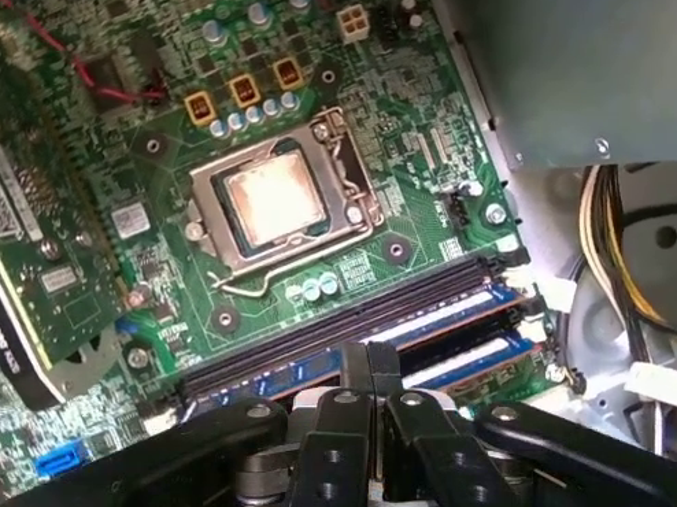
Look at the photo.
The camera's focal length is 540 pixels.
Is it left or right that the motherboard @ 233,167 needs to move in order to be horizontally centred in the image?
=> Right.
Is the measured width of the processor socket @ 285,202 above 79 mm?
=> No.
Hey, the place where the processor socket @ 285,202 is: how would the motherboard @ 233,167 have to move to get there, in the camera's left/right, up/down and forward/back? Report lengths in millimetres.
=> Right 20 mm, then down 13 mm, then forward 2 mm.
